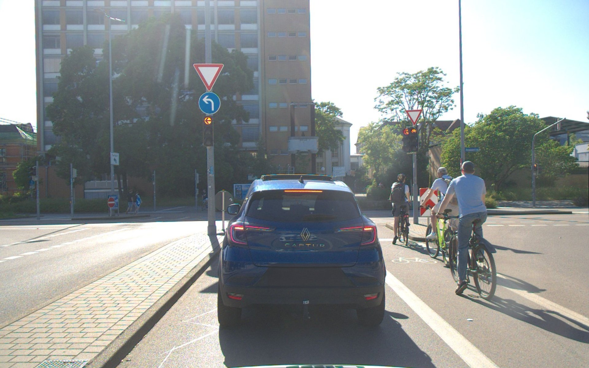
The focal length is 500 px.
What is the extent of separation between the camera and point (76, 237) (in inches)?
621

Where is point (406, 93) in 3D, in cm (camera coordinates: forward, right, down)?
(6671, 1448, -1122)

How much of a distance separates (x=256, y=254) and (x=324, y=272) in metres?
0.69

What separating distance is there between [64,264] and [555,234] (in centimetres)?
1293

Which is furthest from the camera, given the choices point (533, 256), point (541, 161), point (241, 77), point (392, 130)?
point (392, 130)

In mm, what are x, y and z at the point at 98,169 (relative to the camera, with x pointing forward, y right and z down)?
(53417, -21717, -1234)

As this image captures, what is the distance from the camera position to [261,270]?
4804 millimetres

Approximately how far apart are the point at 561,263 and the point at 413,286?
12.9 feet

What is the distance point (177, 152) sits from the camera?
5110 centimetres

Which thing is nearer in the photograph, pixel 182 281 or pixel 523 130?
pixel 182 281

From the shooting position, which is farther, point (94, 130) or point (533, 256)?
point (94, 130)

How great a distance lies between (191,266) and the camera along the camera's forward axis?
8.37m

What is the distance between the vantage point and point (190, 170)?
51.5m

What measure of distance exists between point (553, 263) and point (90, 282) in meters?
8.39

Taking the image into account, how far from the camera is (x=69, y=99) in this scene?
49674mm

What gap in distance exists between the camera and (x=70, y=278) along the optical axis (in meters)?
8.18

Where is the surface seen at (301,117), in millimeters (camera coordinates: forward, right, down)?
(79826, 396, -9727)

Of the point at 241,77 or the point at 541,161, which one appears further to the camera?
the point at 241,77

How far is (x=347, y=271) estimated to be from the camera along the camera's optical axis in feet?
15.9

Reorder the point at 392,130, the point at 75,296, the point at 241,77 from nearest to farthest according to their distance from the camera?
the point at 75,296
the point at 241,77
the point at 392,130

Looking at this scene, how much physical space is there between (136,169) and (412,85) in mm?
38354

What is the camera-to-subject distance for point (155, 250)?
10.3 metres

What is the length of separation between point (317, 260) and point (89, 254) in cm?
817
